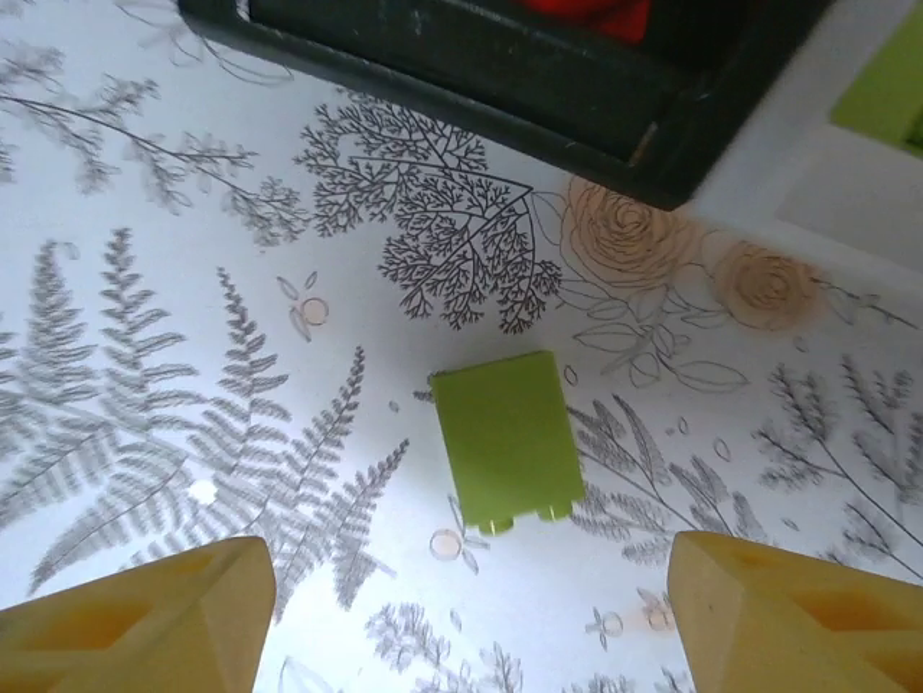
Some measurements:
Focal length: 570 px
Depth-wise, which is further back, the lime green lego or the black bin? the lime green lego
the lime green lego, width ~3.1 cm
